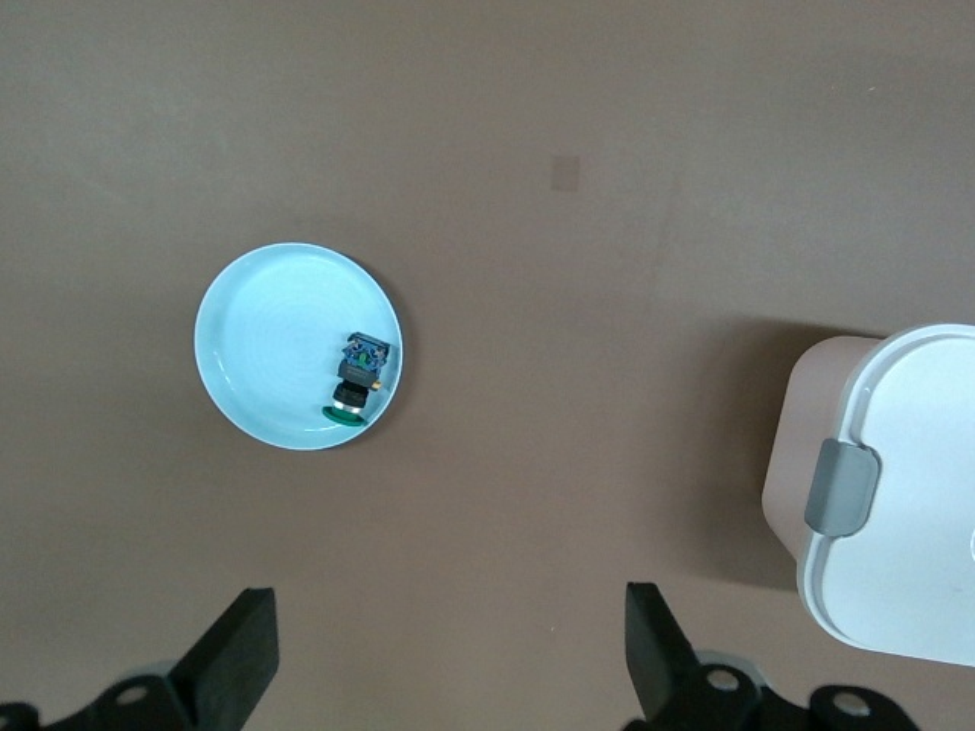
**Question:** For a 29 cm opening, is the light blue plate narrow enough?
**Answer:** yes

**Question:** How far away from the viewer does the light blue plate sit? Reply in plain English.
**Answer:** The distance between the lens and the light blue plate is 52.5 cm.

